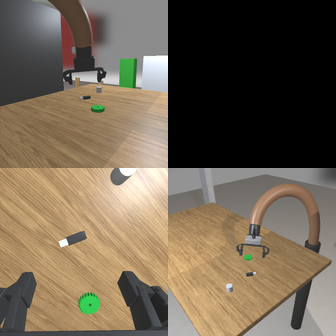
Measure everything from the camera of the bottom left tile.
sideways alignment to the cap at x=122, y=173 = 7.0 centimeters to the right
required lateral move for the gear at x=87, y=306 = Right
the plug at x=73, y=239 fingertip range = 8.1 centimeters
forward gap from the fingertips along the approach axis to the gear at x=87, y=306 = 1.9 centimeters
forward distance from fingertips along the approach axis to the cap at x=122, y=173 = 11.8 centimeters
